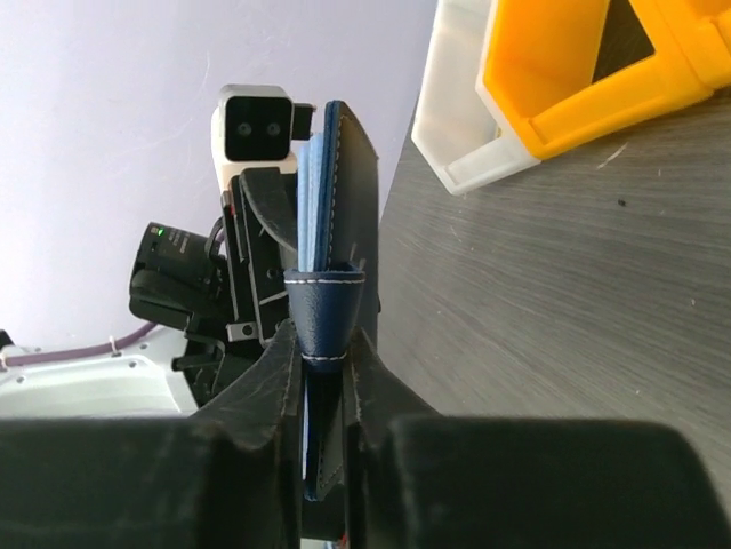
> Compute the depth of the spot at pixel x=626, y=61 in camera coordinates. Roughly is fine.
12 inches
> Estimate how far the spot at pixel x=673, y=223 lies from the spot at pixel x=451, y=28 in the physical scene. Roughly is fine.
11 inches
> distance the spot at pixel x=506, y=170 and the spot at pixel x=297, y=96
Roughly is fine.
18 inches
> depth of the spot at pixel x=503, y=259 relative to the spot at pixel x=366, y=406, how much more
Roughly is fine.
13 inches
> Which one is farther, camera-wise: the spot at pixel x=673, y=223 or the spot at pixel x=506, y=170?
the spot at pixel x=506, y=170
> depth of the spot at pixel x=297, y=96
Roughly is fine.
28 inches
